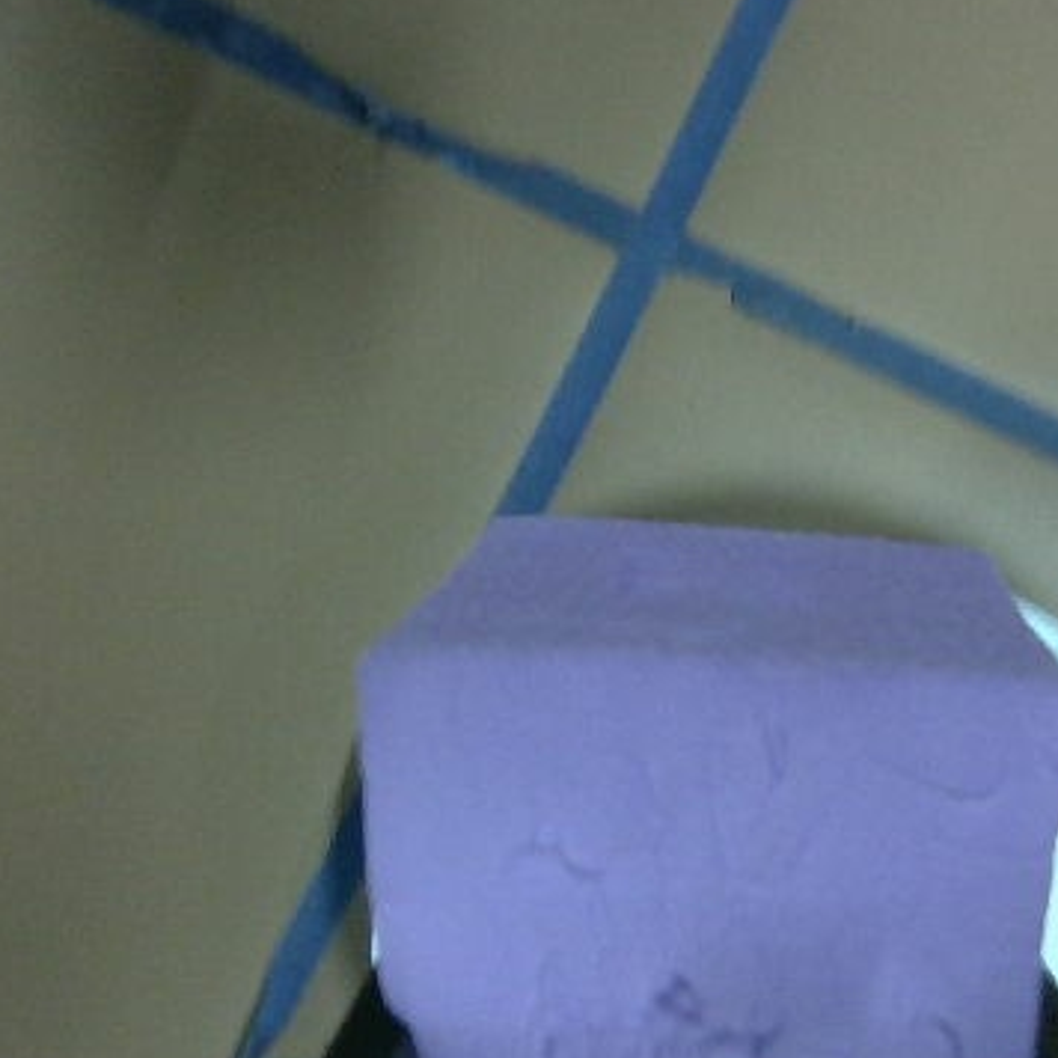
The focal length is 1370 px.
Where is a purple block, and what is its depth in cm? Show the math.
Location: (717, 789)
Opposite edges: (370, 852), (1050, 852)
Apparent size = 1050 - 370 = 680 px
True size: about 5.8 cm
Distance from the camera = focal length * true size / apparent size = 1370 * 5.8 / 680 = 11.7 cm
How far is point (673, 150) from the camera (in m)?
0.269
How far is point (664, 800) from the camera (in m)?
0.117
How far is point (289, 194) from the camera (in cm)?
26.2
